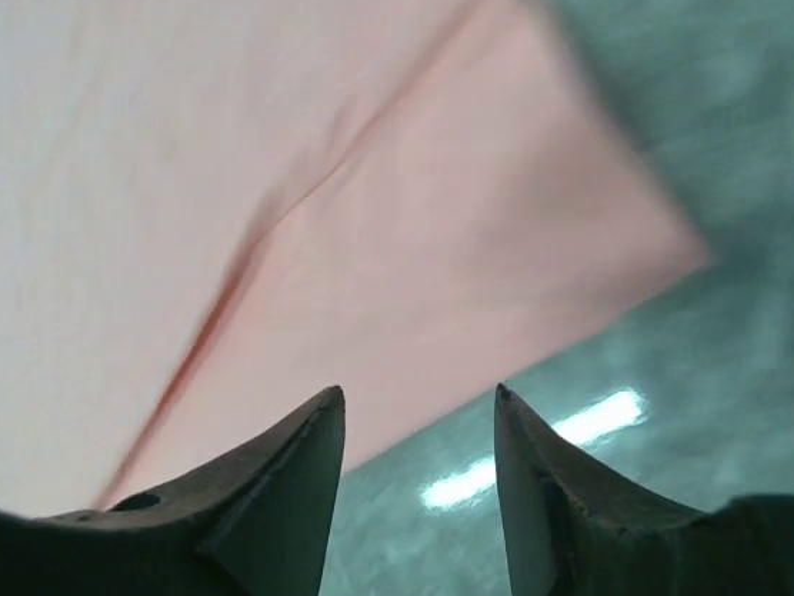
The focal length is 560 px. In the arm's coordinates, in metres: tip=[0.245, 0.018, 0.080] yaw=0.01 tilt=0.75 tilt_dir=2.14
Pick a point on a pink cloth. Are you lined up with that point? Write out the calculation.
Pink cloth: at (249, 199)
Going straight down, the gripper lands at: (508, 336)
Offset right in the image ≈ -0.120 m
Offset up in the image ≈ 0.048 m
Image right, in the arm's axes = (cos(yaw), sin(yaw)) = (cos(0.01), sin(0.01)) = (1.000, 0.010)
Image up, in the arm's axes = (-sin(yaw), cos(yaw)) = (-0.010, 1.000)
Move = offset right · image right + offset up · image up = -0.120 · (1.000, 0.010) + 0.048 · (-0.010, 1.000) = (-0.120, 0.047) m
Target = tip + move = (0.245, 0.018) + (-0.120, 0.047) = (0.125, 0.065) m
Distance to move = √((-0.120)² + 0.047²) = 0.129 m
Lined up (within 0.02 m)? 0.129 ≥ 0.02, so no
